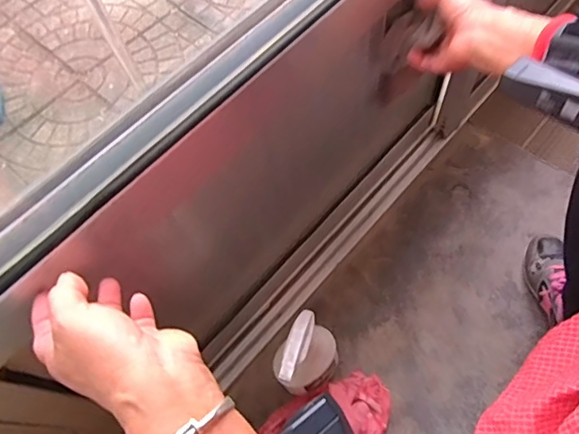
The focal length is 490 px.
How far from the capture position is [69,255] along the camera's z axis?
0.390m

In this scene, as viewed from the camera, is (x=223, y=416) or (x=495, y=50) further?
(x=495, y=50)

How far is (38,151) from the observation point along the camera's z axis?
4.514ft

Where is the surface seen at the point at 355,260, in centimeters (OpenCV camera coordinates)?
(11.4, 7.5, 83.0)

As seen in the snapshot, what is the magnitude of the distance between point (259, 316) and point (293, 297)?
0.063 m

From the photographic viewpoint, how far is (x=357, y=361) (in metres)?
0.749

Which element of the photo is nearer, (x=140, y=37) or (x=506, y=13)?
(x=506, y=13)

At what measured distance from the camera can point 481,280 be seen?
79.3 centimetres

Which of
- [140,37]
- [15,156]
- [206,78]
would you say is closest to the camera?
[206,78]

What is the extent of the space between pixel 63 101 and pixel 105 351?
1.360 meters

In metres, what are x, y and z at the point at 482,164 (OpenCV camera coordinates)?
(0.355, -0.096, 0.879)

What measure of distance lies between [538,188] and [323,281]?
41.0cm

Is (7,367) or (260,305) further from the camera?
(260,305)

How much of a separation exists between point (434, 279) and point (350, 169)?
0.751 ft

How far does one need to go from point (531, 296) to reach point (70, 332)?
707mm

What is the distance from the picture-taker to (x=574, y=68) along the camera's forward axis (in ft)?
1.218

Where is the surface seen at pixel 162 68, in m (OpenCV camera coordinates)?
(-0.369, -0.435, 1.450)

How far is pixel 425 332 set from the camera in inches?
29.77

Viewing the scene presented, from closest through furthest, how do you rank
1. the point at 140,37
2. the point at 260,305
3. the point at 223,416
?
the point at 223,416
the point at 260,305
the point at 140,37

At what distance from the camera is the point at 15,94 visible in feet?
4.818

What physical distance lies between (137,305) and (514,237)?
0.670m

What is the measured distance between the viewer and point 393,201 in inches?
34.47

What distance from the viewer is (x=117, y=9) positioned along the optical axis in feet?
5.161
